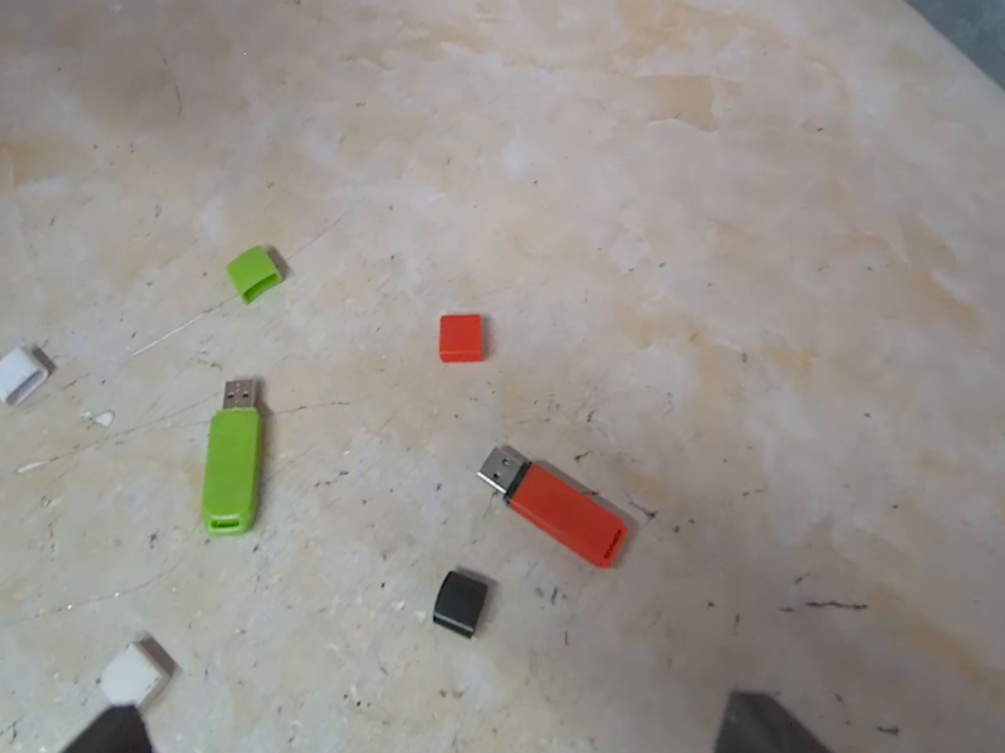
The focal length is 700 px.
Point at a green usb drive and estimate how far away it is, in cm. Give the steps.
Pixel: (238, 425)
Edges: (226, 534), (238, 380)
Size in pixels = sqrt((238 - 226)^2 + (534 - 380)^2) = 154 px
Real size: about 5.6 cm
Distance from the camera = focal length * real size / size in pixels = 700 * 5.6 / 154 = 25.5 cm
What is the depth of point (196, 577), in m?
0.254
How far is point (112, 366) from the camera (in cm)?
29.2
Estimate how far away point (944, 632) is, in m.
0.222
